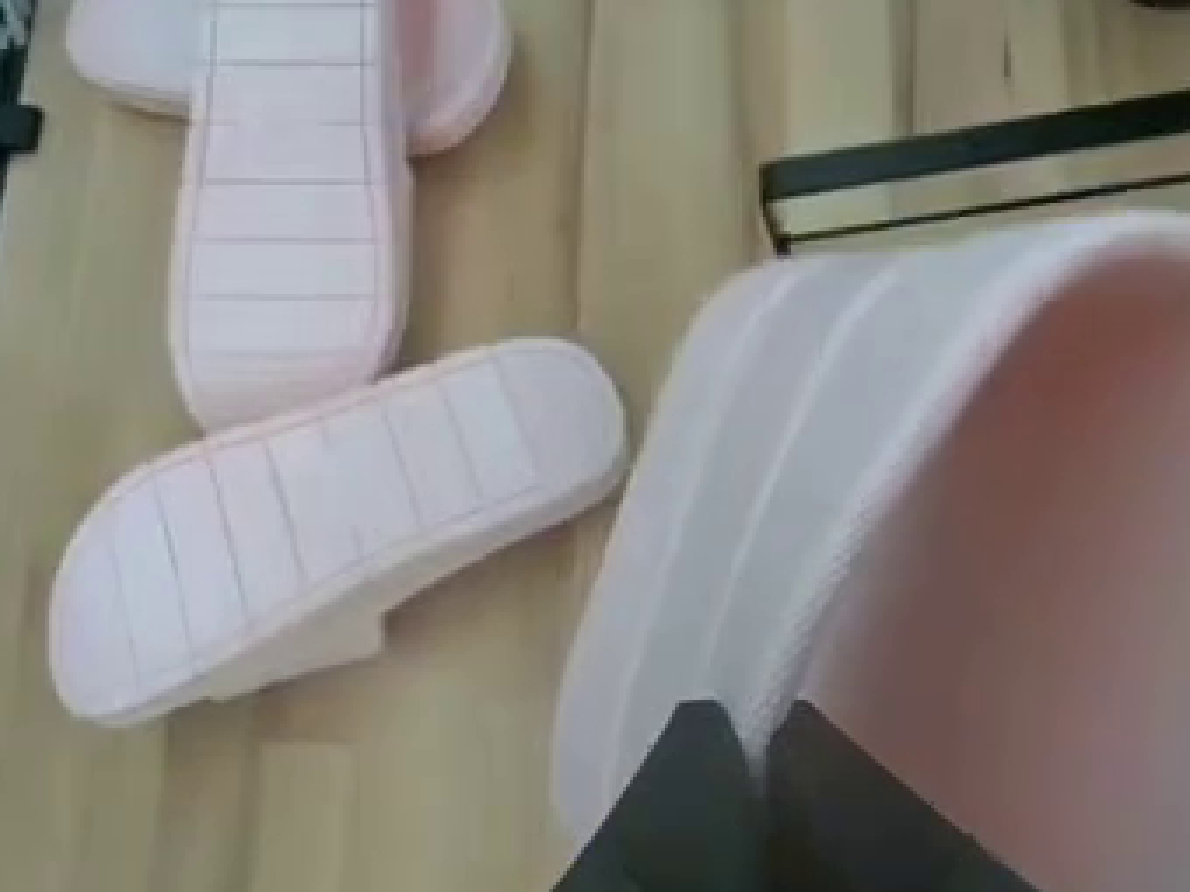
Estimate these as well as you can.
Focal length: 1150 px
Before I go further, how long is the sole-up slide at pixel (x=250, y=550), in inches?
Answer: 9.4 inches.
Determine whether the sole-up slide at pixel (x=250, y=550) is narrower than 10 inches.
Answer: Yes.
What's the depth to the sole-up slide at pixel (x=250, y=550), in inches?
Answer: 17.5 inches.
